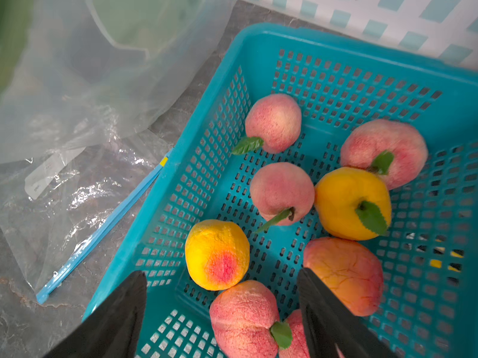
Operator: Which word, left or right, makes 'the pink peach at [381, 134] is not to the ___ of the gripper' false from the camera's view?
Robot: Right.
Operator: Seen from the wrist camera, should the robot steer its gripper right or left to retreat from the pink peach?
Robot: Left.
